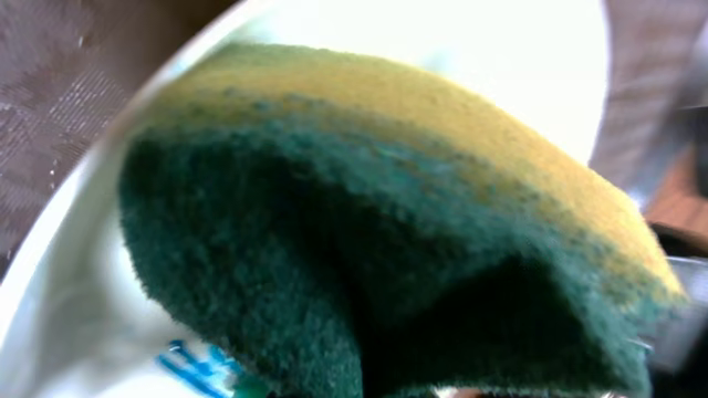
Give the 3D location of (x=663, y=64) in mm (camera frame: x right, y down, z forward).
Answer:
(185, -82, 213)

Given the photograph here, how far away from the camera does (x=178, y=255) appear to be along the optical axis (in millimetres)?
64

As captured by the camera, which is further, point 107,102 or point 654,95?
point 654,95

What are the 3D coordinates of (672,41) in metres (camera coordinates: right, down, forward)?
(0.182, -0.091, 0.205)

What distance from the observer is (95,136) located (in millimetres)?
65

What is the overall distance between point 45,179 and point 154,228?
0.022m

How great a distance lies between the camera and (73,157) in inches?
2.55

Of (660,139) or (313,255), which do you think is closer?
(313,255)

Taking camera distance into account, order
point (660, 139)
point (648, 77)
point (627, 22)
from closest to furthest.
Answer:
point (627, 22) → point (648, 77) → point (660, 139)

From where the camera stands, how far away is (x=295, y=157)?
0.057m

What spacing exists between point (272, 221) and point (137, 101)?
0.035 metres

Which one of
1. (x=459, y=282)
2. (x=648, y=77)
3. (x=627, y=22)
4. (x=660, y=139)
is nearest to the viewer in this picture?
(x=459, y=282)

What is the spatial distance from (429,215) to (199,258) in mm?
40

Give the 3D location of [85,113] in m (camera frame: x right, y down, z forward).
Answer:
(-0.048, -0.015, 0.063)

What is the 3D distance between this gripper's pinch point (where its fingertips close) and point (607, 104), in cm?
19.0

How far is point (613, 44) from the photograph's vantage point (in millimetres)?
166

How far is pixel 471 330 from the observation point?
62 millimetres

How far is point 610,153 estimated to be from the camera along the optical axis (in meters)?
0.229

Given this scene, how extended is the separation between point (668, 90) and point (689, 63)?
0.071 ft

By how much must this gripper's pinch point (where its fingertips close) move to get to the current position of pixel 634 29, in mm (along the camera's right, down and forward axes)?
(136, -116, 76)

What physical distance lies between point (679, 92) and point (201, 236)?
33.3 centimetres

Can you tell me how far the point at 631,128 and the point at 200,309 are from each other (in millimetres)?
275

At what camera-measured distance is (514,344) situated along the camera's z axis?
0.059m

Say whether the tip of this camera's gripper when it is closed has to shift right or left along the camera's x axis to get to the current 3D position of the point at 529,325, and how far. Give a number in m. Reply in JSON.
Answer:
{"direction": "right", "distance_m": 0.029}

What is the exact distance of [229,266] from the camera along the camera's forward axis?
0.205 feet

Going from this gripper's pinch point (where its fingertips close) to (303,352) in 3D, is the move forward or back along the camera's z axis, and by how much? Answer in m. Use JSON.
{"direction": "back", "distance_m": 0.034}

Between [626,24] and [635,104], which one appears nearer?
[626,24]
